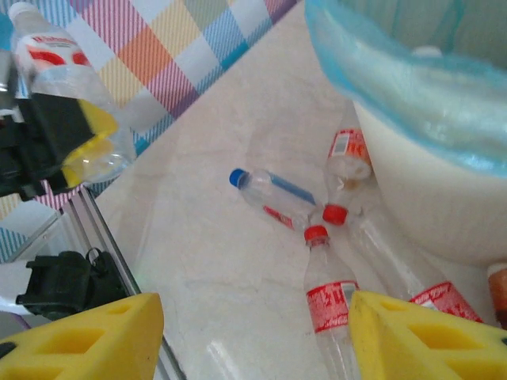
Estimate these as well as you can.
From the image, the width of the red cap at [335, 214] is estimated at 28 mm.
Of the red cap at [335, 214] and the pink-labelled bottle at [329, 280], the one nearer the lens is the pink-labelled bottle.
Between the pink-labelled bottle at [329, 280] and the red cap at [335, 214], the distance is 92 mm.
